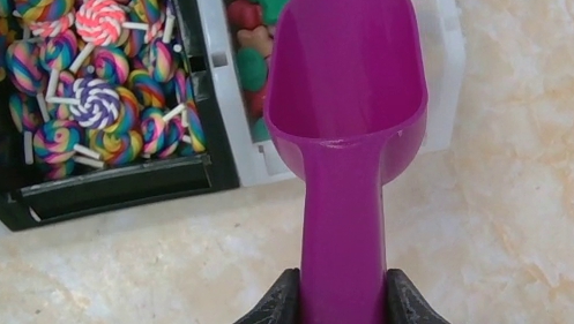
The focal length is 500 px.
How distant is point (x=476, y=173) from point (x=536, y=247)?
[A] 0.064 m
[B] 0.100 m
[A]
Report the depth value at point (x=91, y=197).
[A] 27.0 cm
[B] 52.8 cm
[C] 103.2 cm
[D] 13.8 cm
[A]
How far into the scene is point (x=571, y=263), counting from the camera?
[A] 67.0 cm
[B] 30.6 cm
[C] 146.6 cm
[B]
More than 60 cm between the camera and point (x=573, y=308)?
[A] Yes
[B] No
[B]
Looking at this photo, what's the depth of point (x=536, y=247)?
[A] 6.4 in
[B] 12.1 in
[B]
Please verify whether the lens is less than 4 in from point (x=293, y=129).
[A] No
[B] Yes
[A]
